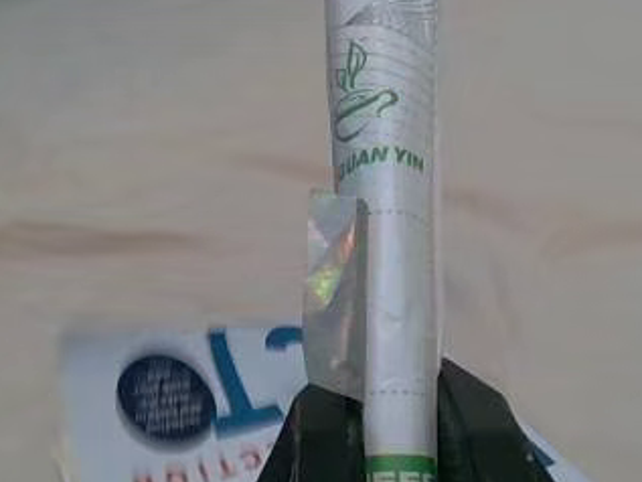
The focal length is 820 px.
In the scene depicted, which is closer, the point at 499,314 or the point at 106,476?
the point at 106,476

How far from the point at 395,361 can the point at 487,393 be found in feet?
0.036

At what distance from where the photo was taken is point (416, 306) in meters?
0.095

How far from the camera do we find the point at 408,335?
9.3 centimetres

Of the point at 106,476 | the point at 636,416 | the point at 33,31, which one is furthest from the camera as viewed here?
the point at 33,31

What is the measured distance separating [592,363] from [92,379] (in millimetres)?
179

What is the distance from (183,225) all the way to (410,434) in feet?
1.178

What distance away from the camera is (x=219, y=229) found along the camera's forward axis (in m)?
0.426

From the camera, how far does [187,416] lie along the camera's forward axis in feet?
0.850

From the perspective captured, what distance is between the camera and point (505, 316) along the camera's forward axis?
33.2 centimetres

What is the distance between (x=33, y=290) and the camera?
1.334 ft

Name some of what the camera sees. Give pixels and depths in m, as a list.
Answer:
- upright tube [381, 134]: 0.106 m

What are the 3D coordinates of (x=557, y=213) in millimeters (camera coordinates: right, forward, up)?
(113, 393, 12)

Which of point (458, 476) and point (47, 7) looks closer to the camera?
point (458, 476)

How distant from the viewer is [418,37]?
11.3cm

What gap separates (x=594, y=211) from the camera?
389 mm

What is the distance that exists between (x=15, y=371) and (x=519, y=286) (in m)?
0.221

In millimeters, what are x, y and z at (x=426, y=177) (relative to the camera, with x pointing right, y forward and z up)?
(14, 106, 8)
